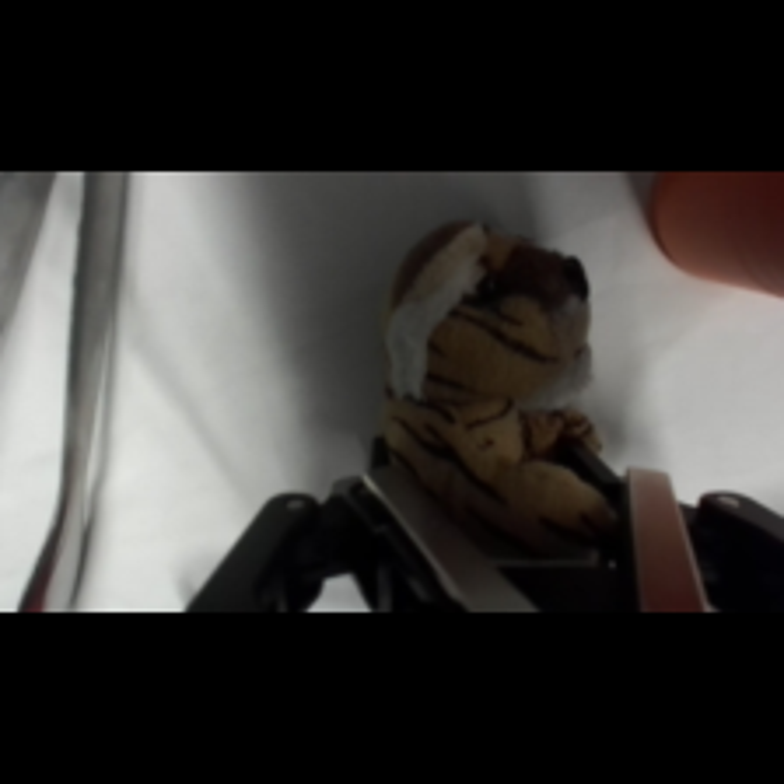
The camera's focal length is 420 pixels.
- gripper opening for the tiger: 2.3 inches
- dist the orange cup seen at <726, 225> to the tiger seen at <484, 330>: 2.9 inches
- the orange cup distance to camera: 4.5 inches
